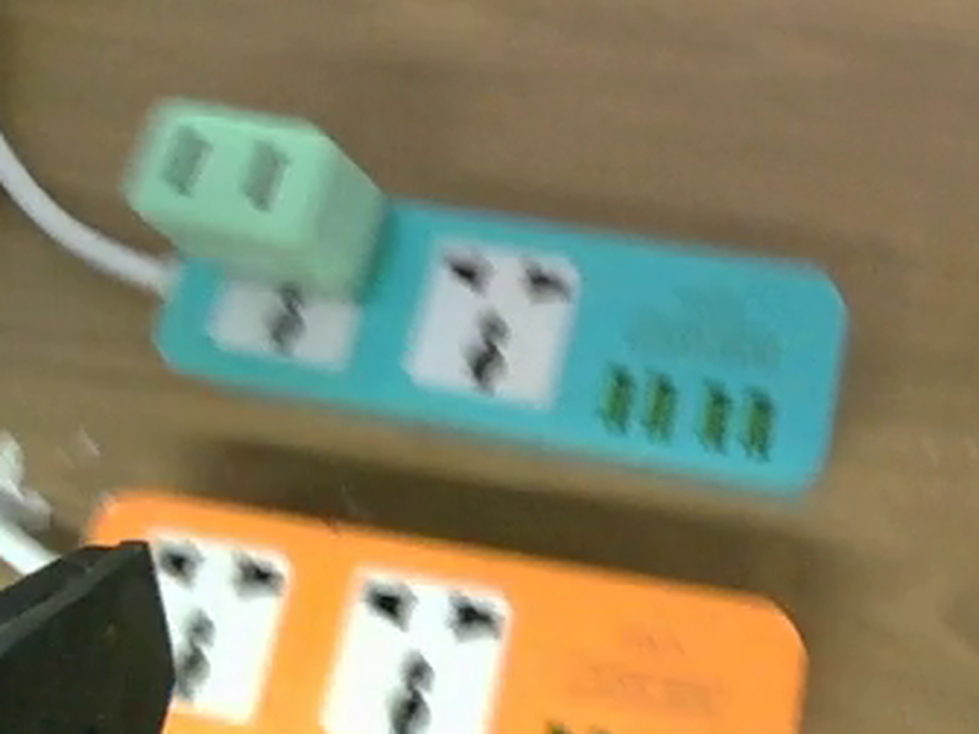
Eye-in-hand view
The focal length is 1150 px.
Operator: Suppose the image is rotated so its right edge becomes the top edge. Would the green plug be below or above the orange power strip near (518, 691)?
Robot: below
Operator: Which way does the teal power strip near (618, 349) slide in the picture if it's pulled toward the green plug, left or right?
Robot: left
